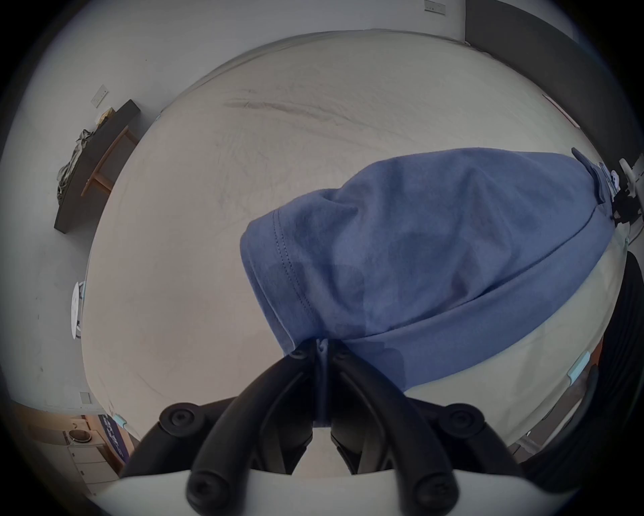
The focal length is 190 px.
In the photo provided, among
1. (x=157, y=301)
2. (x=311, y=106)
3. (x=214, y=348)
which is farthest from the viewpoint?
(x=311, y=106)

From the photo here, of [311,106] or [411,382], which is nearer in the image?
[411,382]

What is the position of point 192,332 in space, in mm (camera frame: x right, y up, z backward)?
(-109, -62, -129)

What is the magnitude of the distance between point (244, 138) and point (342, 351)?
0.834 ft

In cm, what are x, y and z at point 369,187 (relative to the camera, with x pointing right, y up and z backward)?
(2.7, 4.1, -10.3)

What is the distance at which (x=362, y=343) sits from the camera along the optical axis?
107 mm

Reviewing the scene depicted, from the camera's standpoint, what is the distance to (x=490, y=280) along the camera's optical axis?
0.308 ft

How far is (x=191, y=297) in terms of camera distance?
139 mm

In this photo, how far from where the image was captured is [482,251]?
9.7 cm

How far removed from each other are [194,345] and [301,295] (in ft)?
0.361

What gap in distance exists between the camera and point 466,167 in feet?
0.318

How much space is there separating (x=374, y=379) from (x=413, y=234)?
0.256ft

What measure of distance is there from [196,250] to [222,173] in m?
0.094

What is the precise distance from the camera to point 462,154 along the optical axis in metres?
0.099

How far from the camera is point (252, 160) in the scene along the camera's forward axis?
17.8 cm

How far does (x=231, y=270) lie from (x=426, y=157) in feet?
0.537

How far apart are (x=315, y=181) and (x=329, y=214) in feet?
0.206

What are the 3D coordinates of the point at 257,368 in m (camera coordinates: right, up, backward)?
(-0.045, -0.075, -0.113)

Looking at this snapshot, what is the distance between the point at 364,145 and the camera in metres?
0.156

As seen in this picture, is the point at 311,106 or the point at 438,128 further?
the point at 311,106

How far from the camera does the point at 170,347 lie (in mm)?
129

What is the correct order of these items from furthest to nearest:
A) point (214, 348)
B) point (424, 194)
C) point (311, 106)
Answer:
point (311, 106)
point (214, 348)
point (424, 194)
